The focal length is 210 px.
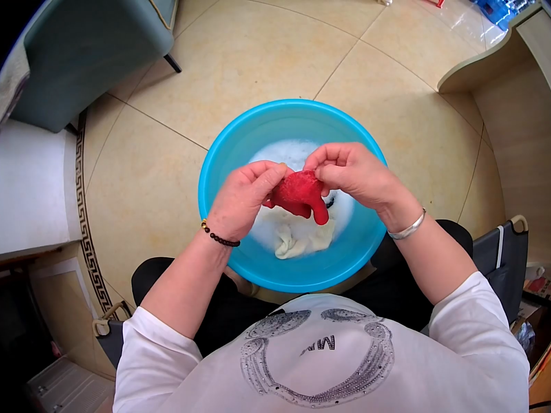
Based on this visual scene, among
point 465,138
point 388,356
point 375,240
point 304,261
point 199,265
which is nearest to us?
point 388,356

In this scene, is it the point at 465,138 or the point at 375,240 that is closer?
the point at 375,240

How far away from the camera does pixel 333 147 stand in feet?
0.813

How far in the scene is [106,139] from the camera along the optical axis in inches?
30.26

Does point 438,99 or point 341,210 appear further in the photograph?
point 438,99

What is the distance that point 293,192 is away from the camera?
10.49 inches

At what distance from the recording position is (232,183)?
0.248m

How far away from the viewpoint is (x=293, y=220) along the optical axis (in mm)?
489

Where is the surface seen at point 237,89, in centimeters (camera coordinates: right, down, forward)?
(-15.5, -45.3, 73.1)

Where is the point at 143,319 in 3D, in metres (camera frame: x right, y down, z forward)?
(-0.178, 0.146, 0.211)

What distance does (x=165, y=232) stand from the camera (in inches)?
29.23

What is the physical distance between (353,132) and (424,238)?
0.806ft

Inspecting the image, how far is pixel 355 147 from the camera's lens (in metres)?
0.236

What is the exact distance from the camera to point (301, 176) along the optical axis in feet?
0.846

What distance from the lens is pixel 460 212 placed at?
671mm

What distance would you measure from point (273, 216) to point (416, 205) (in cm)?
33.3

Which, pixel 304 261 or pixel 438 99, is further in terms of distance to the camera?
pixel 438 99

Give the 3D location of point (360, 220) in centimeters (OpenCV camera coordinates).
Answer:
(18.8, 3.1, 44.3)

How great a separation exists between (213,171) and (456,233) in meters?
0.473

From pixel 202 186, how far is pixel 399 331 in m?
0.388

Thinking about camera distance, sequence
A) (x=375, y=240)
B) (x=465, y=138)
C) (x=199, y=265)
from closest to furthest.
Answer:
1. (x=199, y=265)
2. (x=375, y=240)
3. (x=465, y=138)

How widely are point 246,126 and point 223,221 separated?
0.235 m

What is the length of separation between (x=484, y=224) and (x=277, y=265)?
42.69 inches
